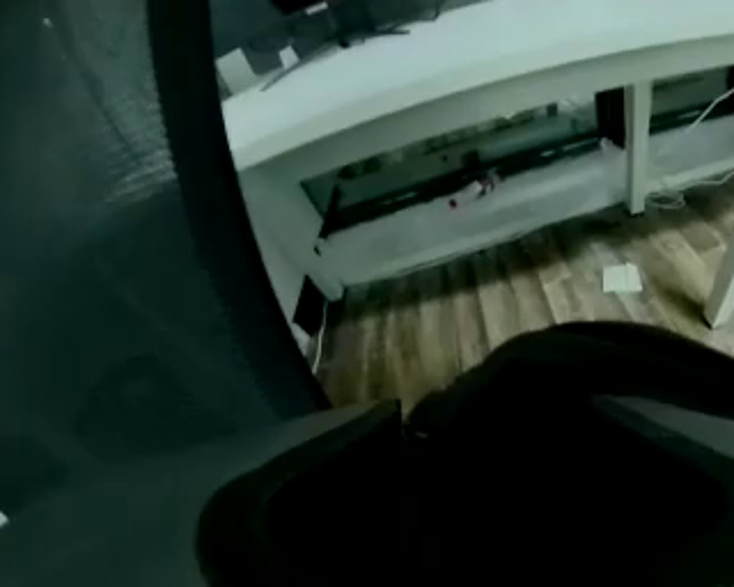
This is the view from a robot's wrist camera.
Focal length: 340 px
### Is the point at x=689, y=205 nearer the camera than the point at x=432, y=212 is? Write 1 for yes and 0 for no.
1

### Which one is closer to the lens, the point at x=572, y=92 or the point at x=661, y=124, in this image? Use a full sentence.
Depth-wise, of the point at x=572, y=92 and the point at x=661, y=124, the nearer is the point at x=572, y=92.

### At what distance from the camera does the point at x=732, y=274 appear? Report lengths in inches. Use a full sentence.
The distance between the camera and the point at x=732, y=274 comes out to 19.6 inches.

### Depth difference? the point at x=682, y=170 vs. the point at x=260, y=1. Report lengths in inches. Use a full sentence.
In this image, the point at x=682, y=170 is behind the point at x=260, y=1 by roughly 11.1 inches.

